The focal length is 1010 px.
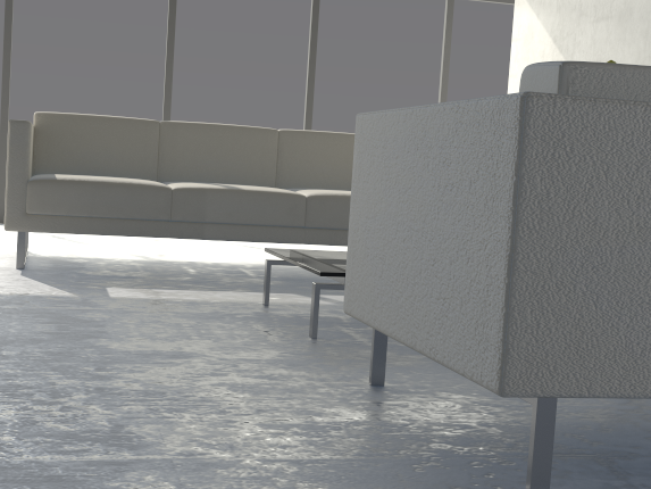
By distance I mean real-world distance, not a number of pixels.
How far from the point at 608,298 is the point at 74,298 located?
2.16 metres

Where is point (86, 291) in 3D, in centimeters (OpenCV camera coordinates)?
(-82, 16, 345)

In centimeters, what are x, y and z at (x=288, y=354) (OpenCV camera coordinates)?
(-10, 28, 254)

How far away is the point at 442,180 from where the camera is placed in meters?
1.70

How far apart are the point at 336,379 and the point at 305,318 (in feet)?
2.94

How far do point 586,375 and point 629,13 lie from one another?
3763 millimetres

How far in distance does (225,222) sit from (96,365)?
1.96 m

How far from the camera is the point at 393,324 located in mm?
1898

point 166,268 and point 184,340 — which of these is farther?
point 166,268

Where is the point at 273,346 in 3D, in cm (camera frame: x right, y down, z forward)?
(-14, 27, 263)

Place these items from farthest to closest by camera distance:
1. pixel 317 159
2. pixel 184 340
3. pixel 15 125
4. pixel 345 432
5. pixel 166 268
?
pixel 317 159 > pixel 166 268 > pixel 15 125 > pixel 184 340 > pixel 345 432

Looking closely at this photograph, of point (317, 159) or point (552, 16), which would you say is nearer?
point (317, 159)

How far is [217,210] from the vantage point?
13.6 feet

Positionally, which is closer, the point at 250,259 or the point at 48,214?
the point at 48,214

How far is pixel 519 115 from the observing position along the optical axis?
4.71ft

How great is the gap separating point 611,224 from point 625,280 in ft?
0.28

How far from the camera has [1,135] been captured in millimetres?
6307

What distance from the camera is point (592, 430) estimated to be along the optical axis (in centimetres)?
196

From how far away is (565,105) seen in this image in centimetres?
144

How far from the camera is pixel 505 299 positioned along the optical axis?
1.45m

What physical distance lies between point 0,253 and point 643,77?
11.8 ft

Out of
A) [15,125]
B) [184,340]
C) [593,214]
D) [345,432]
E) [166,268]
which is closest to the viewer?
[593,214]

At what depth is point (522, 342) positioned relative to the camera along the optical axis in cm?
146
